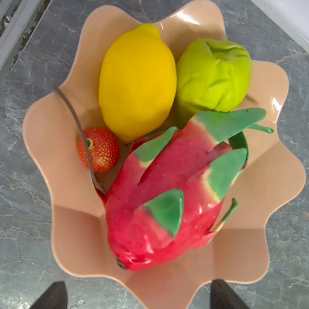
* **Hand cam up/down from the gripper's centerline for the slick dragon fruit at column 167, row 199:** up
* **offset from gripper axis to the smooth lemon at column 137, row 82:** right by 0.2 in and up by 3.1 in
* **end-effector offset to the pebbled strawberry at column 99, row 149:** left by 1.0 in, up by 1.2 in and forward by 3.9 in
